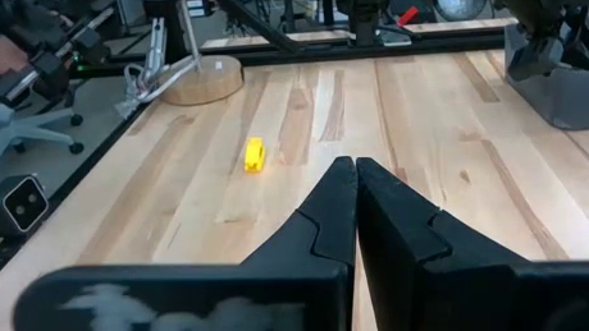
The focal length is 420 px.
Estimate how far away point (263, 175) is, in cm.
47.8
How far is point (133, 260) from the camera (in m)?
0.379
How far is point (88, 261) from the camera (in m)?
0.382
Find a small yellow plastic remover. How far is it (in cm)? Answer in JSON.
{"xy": [252, 153], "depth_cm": 48.5}
